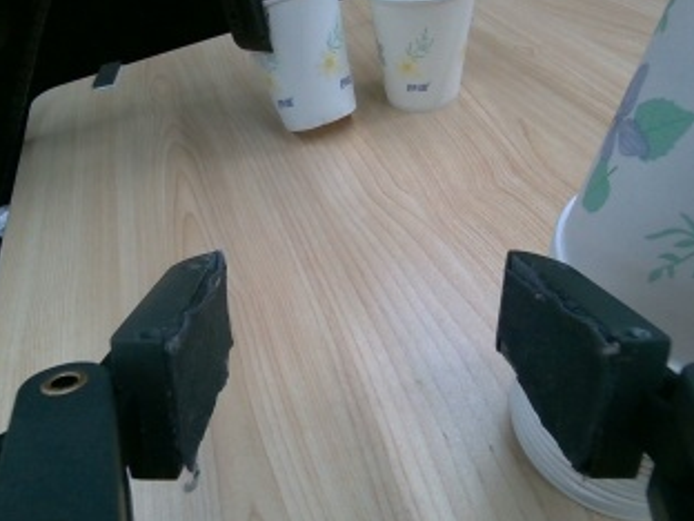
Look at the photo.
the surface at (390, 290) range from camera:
24.4 centimeters
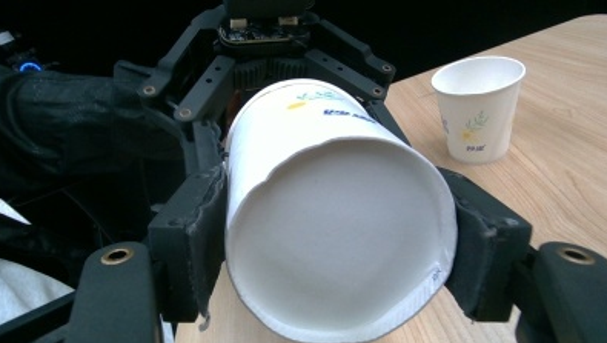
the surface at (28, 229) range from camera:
32.5 centimeters
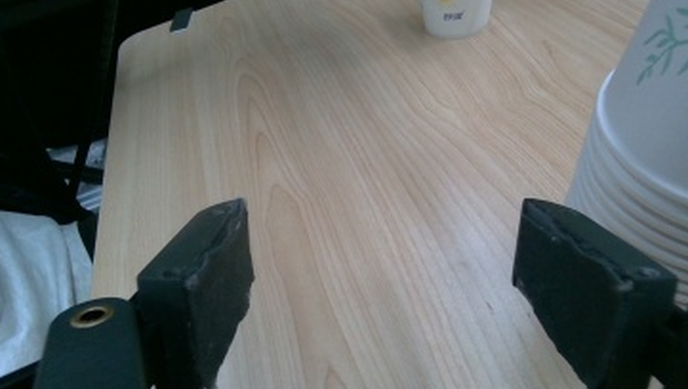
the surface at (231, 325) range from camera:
8.5 centimeters
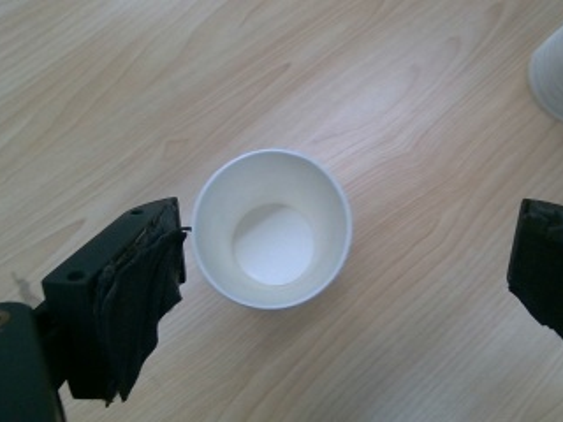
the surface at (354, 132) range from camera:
26.7 centimeters
